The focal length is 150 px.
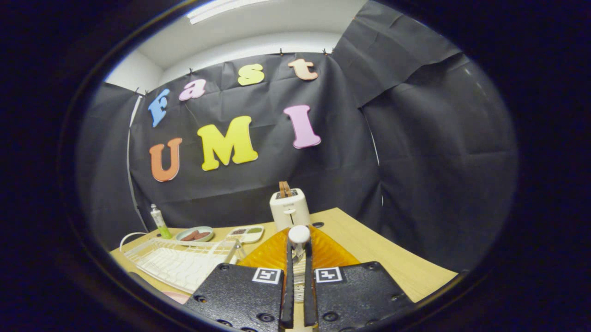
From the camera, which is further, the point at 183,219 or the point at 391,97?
the point at 183,219

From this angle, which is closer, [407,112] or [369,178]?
[407,112]

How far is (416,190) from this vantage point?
56.5 cm

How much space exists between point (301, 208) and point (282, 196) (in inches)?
3.62

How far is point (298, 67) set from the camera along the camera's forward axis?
836 millimetres

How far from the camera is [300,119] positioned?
0.812 m

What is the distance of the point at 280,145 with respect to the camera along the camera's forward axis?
0.794 metres

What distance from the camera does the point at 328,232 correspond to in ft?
1.484

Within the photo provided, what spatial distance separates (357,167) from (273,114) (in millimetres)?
611

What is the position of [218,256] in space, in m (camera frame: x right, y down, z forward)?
(-0.255, 0.311, 0.332)

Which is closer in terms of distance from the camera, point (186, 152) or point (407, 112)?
point (407, 112)

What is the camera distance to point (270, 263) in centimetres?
7.9

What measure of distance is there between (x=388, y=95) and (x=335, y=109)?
36.3 cm

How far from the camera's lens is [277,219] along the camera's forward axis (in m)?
0.457

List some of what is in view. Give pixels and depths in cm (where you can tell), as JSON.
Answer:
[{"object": "spoon", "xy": [299, 234]}, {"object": "orange translucent plate", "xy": [328, 254], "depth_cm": 9.1}, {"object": "wooden table", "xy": [397, 258], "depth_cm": 21.8}, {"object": "green tube", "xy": [159, 221]}, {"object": "white toaster", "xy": [289, 209], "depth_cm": 44.6}, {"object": "white wire dish rack", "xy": [180, 260]}]

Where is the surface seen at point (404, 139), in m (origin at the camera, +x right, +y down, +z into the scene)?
(0.521, -0.171, 0.593)

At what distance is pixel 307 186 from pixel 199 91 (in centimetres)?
104.2

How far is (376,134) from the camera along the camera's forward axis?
31.14 inches
